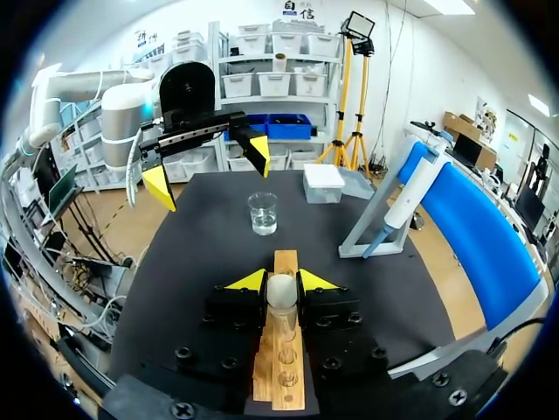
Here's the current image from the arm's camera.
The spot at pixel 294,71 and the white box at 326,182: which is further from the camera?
the spot at pixel 294,71
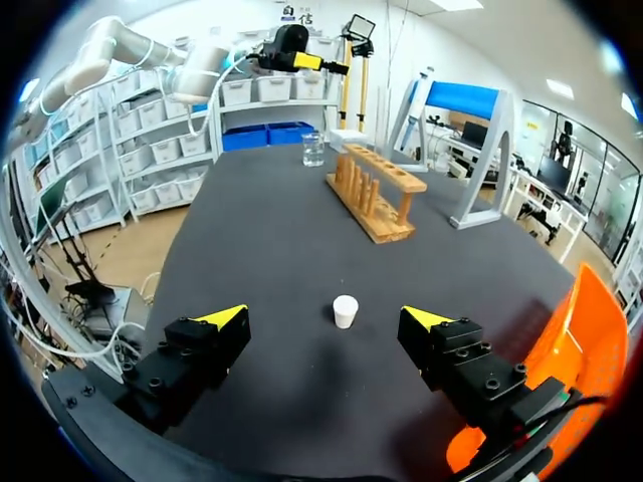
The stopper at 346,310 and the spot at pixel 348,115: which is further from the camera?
the spot at pixel 348,115
